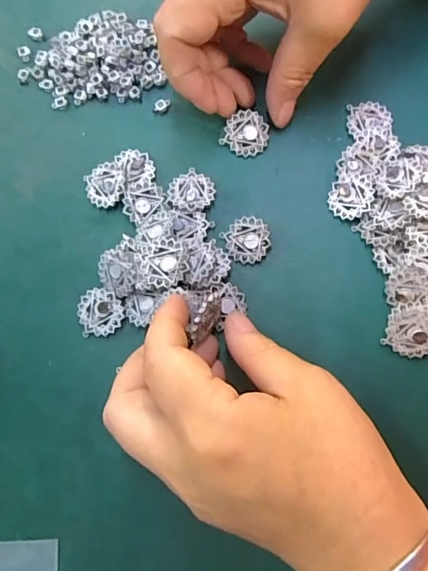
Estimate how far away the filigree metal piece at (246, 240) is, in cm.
23.6
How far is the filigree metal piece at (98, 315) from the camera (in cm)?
23.0
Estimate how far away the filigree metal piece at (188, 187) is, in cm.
24.0
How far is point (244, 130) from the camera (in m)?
0.24
